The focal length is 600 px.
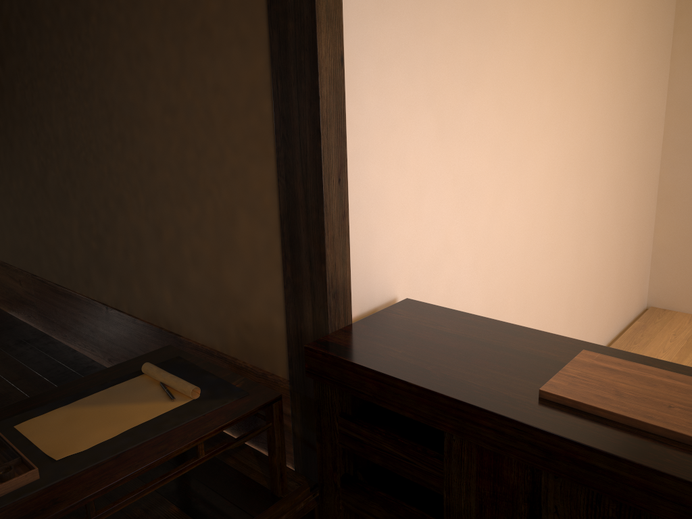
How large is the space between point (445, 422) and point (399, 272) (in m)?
0.71

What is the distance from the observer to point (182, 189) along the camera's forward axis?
2.11 m

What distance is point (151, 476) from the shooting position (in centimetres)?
198

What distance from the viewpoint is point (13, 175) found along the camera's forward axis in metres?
3.11

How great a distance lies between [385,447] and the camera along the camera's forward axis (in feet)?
5.10

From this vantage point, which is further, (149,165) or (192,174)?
(149,165)

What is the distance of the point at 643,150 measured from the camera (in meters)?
3.95

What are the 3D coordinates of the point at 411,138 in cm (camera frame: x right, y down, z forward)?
(22, -34, 197)

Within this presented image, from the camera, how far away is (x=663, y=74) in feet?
13.3

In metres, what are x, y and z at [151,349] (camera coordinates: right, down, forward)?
(-0.80, 0.44, 2.47)

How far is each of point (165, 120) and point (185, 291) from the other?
625 millimetres

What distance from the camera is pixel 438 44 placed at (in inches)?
79.2

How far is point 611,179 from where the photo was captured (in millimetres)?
3545

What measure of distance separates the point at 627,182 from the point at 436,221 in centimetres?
220

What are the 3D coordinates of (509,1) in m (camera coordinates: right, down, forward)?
(0.63, -0.93, 2.33)

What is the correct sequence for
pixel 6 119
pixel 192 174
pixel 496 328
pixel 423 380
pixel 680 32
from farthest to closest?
pixel 680 32
pixel 6 119
pixel 192 174
pixel 496 328
pixel 423 380

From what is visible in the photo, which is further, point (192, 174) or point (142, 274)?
point (142, 274)

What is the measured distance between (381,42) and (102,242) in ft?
5.04

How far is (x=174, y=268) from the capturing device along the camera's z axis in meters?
2.25

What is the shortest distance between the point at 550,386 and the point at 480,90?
1.27 metres

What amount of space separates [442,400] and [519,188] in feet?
4.88

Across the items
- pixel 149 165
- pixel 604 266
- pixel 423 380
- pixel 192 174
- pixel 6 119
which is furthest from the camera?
pixel 604 266

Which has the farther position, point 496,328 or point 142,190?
point 142,190
